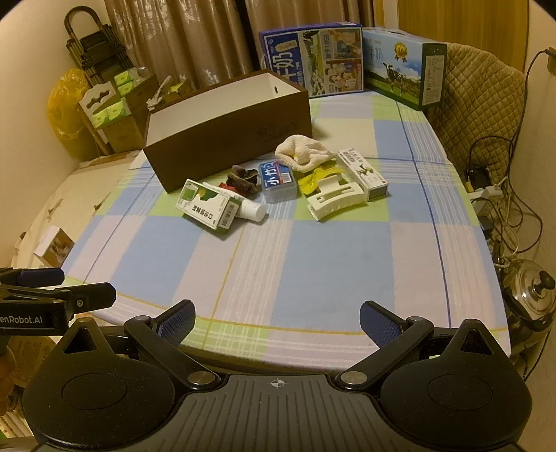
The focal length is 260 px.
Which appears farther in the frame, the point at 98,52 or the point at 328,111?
the point at 98,52

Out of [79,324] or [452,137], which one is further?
[452,137]

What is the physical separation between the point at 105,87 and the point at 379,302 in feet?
6.456

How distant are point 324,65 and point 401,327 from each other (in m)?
0.738

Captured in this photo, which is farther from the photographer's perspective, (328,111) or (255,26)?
(255,26)

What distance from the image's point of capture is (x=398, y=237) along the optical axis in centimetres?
34.7

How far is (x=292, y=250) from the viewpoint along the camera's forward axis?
36.4 cm

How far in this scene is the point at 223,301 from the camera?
32.8 cm

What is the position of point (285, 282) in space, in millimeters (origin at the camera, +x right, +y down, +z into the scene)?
(10, 55, 333)

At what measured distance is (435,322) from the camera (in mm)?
259

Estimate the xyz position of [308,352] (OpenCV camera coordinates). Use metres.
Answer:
(0.034, 0.125, 0.271)

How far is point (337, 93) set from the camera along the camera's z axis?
679 millimetres

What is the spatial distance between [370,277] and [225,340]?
0.647ft

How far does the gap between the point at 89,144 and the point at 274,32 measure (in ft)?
5.040

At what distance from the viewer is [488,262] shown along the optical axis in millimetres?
287

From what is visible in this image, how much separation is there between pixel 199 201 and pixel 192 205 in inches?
0.67

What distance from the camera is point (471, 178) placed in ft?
2.446

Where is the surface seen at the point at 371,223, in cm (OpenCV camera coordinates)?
(14.1, -2.6, 37.3)

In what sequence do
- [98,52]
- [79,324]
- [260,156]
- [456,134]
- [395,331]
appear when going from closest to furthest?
[79,324] < [395,331] < [260,156] < [456,134] < [98,52]

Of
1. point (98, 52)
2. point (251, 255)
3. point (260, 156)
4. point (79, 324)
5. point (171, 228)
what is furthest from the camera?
point (98, 52)

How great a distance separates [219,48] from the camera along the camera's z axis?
55.61 inches

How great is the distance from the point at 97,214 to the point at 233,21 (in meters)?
1.505

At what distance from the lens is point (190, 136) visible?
43.8cm
